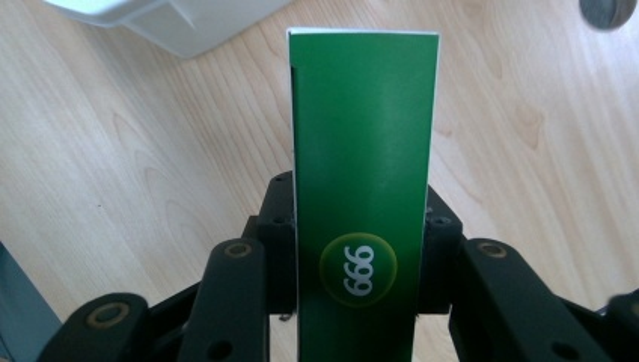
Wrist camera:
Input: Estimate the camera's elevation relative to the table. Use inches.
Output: The camera is at 10.2 inches.
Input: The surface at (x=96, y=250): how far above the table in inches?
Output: It's 0.0 inches up.
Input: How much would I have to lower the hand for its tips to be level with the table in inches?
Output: I'd estimate 5.9 inches.
